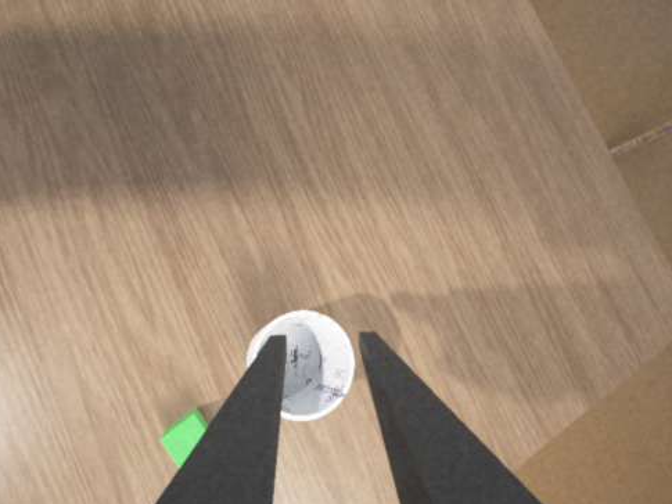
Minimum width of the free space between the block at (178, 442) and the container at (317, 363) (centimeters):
4 centimeters
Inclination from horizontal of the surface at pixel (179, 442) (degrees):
0 deg
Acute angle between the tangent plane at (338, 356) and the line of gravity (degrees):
2 deg
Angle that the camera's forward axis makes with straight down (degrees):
24 deg
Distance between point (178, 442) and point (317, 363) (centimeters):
10 centimeters
